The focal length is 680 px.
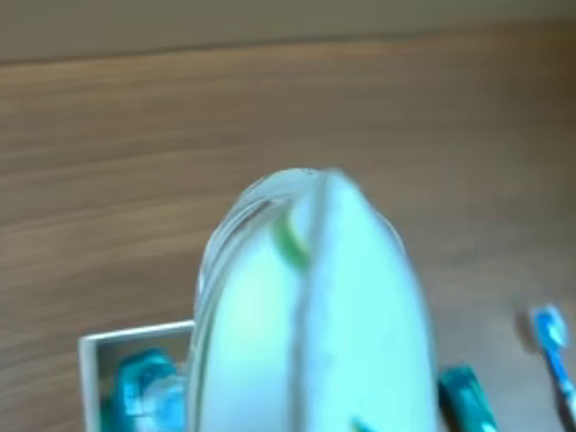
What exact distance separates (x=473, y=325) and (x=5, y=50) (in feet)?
1.377

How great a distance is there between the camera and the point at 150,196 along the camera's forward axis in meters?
0.515

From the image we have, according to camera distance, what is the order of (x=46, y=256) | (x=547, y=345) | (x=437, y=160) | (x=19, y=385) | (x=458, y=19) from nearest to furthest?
(x=19, y=385) → (x=46, y=256) → (x=547, y=345) → (x=437, y=160) → (x=458, y=19)

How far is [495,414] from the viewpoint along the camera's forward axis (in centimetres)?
51.3

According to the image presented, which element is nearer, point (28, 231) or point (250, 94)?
point (28, 231)

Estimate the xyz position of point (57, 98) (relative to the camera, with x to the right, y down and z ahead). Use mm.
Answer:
(-180, -92, 527)

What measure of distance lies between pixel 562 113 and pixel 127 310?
1.499ft

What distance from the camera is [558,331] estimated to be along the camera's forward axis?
0.533 m

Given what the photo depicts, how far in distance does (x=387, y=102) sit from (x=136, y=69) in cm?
22.3

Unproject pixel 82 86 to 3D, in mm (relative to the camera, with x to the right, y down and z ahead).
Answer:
(-164, -104, 538)

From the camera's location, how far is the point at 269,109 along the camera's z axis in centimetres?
57.2

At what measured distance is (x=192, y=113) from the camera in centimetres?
55.2

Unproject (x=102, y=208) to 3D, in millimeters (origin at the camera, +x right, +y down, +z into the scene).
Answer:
(-136, -6, 502)

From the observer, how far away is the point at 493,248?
572mm

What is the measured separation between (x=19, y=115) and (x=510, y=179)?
1.376 feet

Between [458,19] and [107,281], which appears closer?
[107,281]

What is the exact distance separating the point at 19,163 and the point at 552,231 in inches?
17.56

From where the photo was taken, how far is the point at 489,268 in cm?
56.4

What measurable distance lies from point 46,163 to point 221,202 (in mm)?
133

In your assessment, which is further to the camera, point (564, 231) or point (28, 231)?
point (564, 231)

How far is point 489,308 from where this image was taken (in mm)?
548

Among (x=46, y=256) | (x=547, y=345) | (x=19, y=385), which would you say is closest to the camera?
(x=19, y=385)

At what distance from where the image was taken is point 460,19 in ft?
2.158
